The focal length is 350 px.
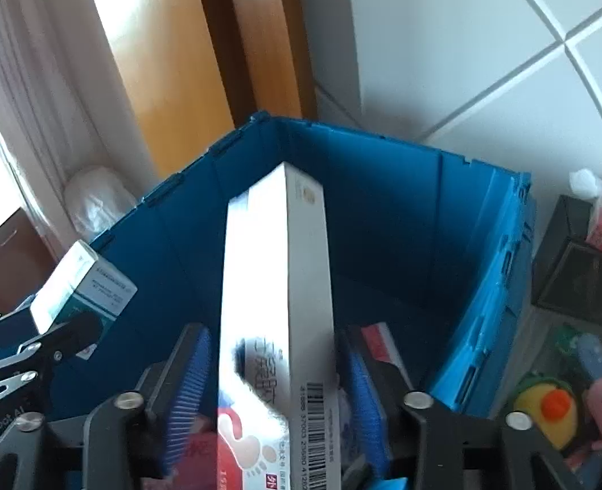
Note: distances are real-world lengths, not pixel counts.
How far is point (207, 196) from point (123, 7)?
535mm

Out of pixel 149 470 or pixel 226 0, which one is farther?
pixel 226 0

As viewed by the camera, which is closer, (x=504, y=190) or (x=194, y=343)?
(x=194, y=343)

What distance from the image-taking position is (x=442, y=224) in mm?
452

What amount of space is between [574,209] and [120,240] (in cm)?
69.2

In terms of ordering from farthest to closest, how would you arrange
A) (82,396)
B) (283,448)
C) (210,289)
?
(210,289) → (82,396) → (283,448)

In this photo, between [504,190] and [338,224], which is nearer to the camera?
[504,190]

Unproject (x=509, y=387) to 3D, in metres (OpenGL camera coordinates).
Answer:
(0.340, -0.229, -0.457)

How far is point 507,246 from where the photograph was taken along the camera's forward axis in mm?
276

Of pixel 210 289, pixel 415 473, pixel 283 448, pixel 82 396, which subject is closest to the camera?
pixel 415 473

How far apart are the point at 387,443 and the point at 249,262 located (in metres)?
0.083

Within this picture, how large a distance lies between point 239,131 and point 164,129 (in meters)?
0.422

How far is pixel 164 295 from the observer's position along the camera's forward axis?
423 millimetres

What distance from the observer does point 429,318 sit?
0.555m

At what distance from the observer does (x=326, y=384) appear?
0.360 ft

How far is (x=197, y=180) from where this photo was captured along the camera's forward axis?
1.385ft

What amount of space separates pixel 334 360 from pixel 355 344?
0.013 m

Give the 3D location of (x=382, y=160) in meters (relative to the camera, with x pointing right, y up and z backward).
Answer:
(0.112, 0.114, -0.462)

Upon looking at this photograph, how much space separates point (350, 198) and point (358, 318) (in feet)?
0.658

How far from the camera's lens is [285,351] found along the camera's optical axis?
105mm

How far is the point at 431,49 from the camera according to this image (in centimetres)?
49.1

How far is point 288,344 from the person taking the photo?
0.106m

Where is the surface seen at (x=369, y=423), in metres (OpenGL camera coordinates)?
(0.018, -0.045, -0.079)
